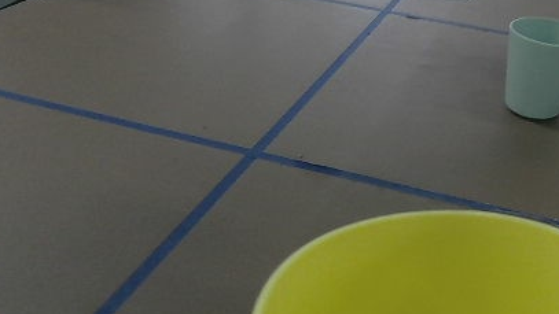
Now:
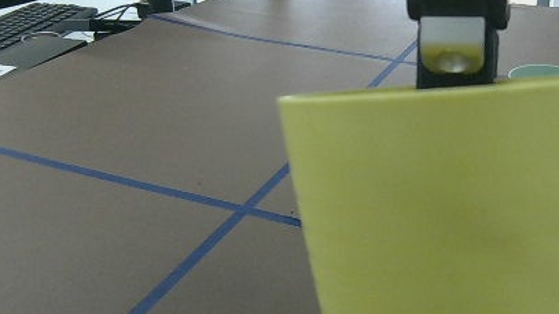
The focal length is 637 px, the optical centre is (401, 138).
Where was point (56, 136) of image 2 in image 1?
[49, 77]
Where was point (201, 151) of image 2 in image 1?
[201, 95]
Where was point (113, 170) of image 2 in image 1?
[114, 113]
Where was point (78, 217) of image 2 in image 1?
[86, 158]
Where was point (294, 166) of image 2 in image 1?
moved
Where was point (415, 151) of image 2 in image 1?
moved
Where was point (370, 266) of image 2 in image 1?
moved
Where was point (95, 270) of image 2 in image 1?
[113, 210]
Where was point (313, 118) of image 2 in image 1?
moved
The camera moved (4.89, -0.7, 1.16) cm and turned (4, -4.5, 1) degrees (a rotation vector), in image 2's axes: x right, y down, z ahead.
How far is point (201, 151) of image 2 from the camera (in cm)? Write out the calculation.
In image 1: (201, 95)
Lens distortion: small
With the camera's turn undone = (201, 95) rotated by (-4, 4.5, -1) degrees = (255, 143)
Shift in x = 255 - 201 = 54 px
Pixels from centre = 255 - 401 = -146 px
Depth = (focal length × move right - pixels from centre × move ahead) / shift = (637 × 4.89 - (-146) × 1.16) / 54 = (3114.93 - (-169.36)) / 54 = 3284.29 / 54 = 60.8 cm
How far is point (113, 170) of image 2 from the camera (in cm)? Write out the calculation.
In image 1: (114, 113)
Lens distortion: small
With the camera's turn undone = (114, 113) rotated by (-4, 4.5, -1) degrees = (172, 162)
Shift in x = 172 - 113 = 59 px
Pixels from centre = 172 - 401 = -229 px
Depth = (focal length × move right - pixels from centre × move ahead) / shift = (637 × 4.89 - (-229) × 1.16) / 59 = (3114.93 - (-265.64)) / 59 = 3380.57 / 59 = 57.3 cm
